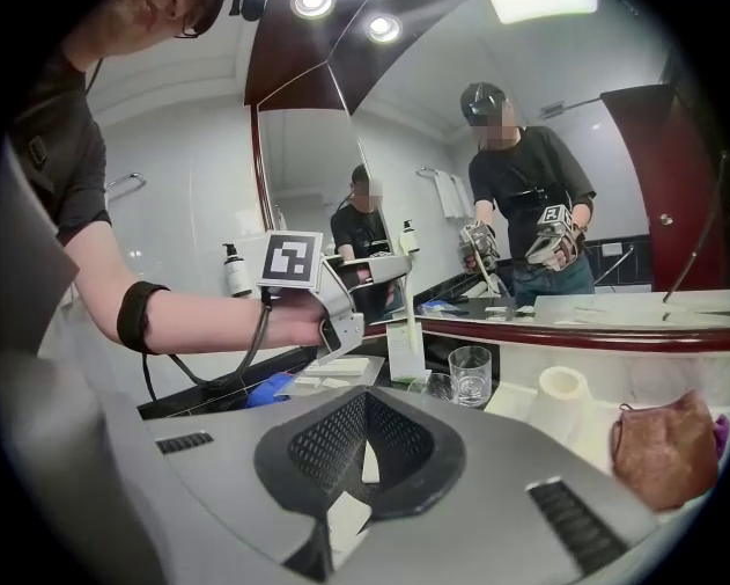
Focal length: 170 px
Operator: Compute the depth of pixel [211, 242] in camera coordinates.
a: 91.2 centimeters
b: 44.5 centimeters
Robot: b
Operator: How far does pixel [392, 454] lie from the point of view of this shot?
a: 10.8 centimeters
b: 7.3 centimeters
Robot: b
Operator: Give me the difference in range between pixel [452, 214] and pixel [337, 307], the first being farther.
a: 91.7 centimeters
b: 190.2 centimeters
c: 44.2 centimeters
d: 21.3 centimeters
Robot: a
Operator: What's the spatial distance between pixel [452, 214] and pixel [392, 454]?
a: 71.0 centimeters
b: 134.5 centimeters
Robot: b
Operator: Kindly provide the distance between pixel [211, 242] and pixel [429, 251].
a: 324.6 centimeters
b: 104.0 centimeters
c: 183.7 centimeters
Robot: b
